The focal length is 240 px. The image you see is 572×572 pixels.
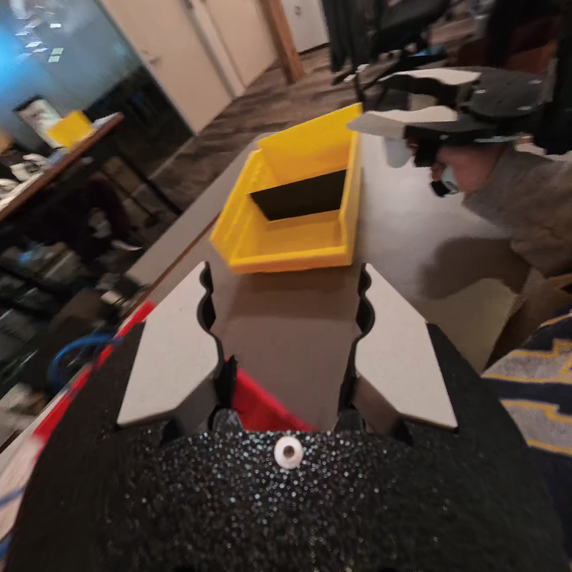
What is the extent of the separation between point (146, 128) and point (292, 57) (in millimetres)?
2112

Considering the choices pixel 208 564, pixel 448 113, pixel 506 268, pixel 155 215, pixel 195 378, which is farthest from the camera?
pixel 155 215

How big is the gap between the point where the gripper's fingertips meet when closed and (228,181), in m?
0.65

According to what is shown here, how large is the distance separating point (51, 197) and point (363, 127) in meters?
1.71

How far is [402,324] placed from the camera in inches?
3.40

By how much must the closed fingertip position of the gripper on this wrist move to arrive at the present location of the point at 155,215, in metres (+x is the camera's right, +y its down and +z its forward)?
(-1.405, -0.737, 2.429)

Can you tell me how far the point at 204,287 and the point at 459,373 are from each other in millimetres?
96

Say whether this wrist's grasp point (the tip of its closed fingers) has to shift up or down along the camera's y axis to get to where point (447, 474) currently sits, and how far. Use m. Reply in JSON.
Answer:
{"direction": "down", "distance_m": 0.056}

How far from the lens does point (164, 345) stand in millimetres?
77

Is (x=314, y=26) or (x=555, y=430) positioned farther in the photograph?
(x=314, y=26)

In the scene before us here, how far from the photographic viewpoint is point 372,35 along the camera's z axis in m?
1.55

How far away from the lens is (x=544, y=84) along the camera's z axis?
191 mm

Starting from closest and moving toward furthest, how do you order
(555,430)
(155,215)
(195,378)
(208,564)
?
(208,564) → (195,378) → (555,430) → (155,215)

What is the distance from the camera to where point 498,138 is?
21.4 cm

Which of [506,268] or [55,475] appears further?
[506,268]

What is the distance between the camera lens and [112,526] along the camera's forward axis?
0.04 m

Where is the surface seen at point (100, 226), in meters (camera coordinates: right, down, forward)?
(-1.656, -0.532, 2.139)

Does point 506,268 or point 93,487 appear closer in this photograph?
point 93,487

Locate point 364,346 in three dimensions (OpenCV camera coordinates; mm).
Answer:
(25, 20, 78)

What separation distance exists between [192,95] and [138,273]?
4.10 m

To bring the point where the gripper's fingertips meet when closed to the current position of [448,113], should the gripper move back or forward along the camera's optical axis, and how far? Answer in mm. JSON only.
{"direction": "forward", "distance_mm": 71}

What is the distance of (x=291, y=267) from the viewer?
0.38m

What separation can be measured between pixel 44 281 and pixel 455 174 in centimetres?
231.1

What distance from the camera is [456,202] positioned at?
349 millimetres

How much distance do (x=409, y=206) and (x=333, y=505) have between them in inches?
16.56

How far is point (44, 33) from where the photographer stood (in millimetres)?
2438

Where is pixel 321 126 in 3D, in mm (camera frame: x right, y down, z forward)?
(66, -300, 451)
